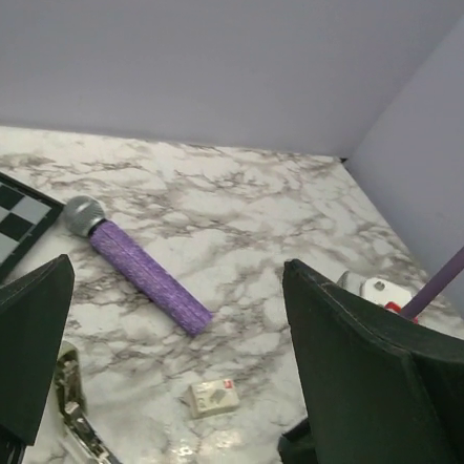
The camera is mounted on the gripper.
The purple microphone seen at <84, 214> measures four centimetres across.
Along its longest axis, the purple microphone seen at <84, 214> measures twenty-four centimetres.
